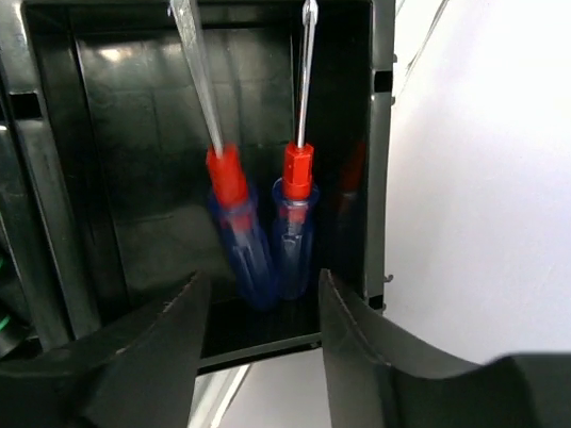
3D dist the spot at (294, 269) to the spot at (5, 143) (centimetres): 13
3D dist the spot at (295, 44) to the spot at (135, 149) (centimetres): 9
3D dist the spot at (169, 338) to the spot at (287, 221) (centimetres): 9
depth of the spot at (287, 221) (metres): 0.19
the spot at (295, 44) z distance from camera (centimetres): 20
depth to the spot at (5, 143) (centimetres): 12
